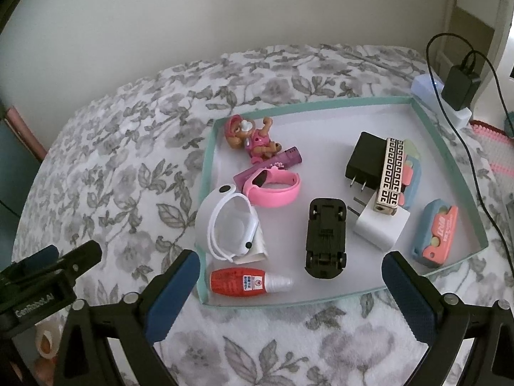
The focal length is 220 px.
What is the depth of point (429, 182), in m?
0.23
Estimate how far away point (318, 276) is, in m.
0.17
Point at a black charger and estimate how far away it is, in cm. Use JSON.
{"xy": [367, 161], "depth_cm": 21.8}
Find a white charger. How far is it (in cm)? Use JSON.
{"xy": [379, 230], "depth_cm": 18.1}
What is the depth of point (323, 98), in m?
0.32
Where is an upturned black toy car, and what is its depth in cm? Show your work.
Position in the image: (326, 237)
Endpoints: (306, 238), (345, 239)
Size in the image = √((345 − 306)² + (239 − 238)²) = 39 px
Actual size ≈ 3.5 cm
Distance = focal length × actual size / size in the image = 220 × 3.5 / 39 = 19.7 cm
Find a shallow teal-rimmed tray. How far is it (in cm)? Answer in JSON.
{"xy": [208, 164], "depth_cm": 24.8}
